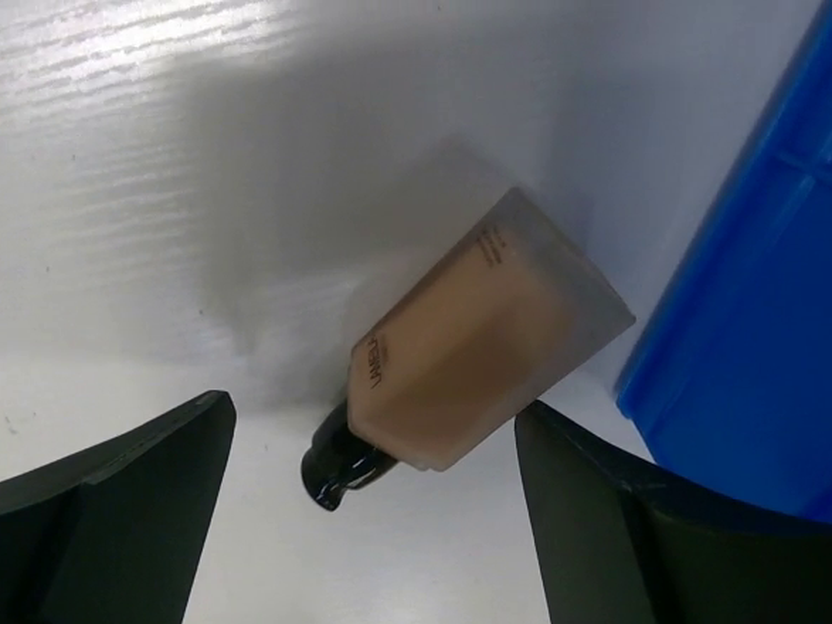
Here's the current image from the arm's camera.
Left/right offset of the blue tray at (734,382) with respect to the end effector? 8.9 cm to the right
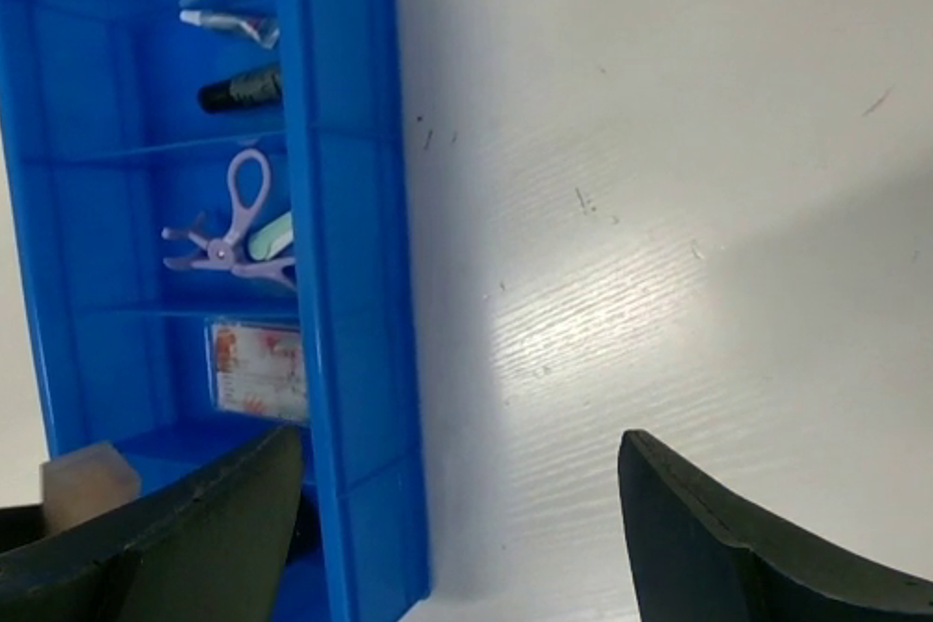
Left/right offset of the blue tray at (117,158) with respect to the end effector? 20.7 cm to the left
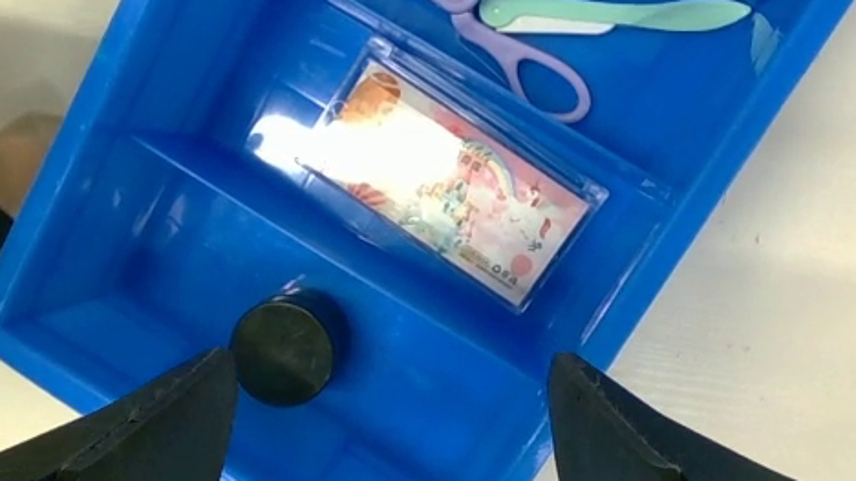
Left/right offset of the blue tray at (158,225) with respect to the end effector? 11.1 cm to the left
